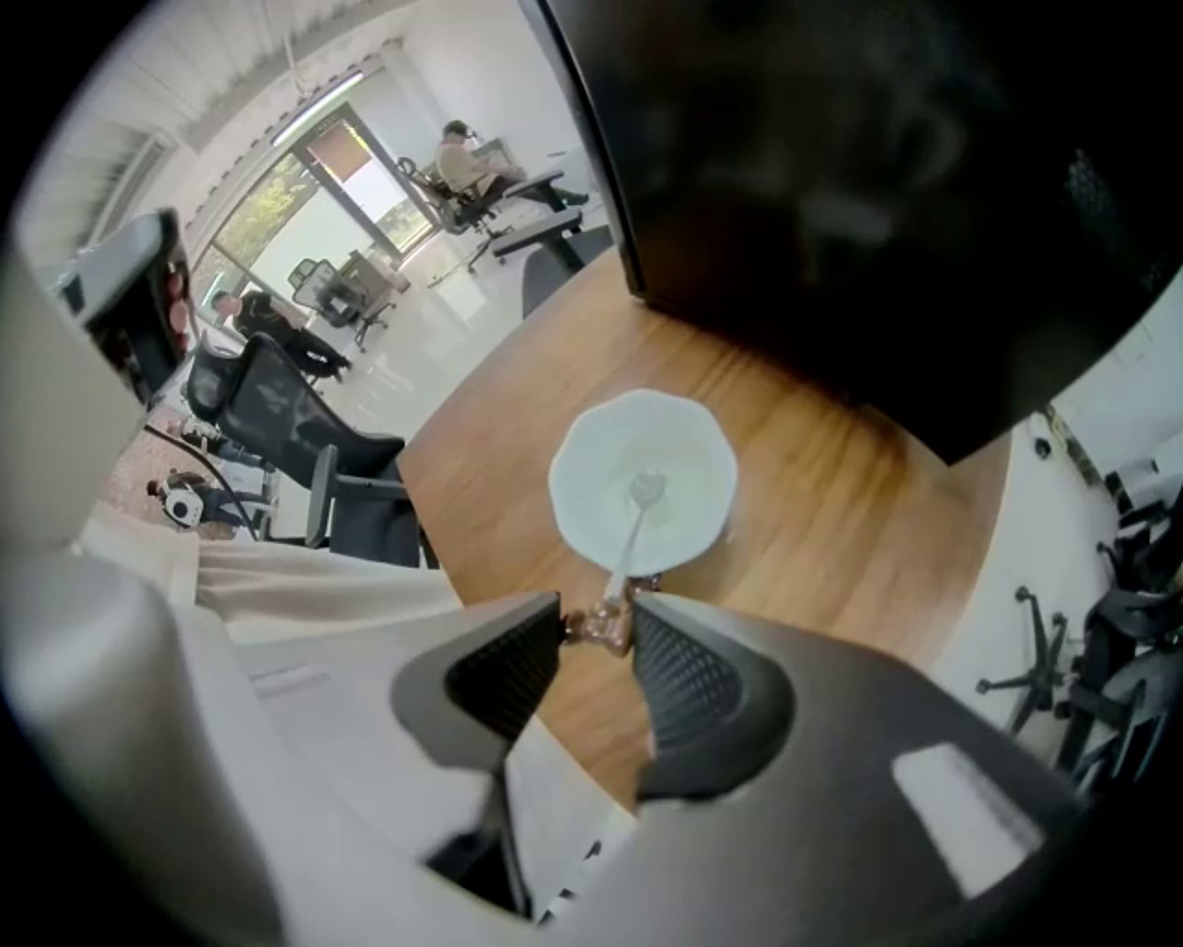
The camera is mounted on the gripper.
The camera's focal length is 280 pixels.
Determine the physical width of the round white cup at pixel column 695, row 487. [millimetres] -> Looks like 104 mm.
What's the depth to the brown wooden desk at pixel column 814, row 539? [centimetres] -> Depth: 17.4 cm.
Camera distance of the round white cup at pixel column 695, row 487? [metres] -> Depth: 0.146 m.
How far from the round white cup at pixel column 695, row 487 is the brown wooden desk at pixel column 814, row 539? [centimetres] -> Around 12.2 cm, point to point.
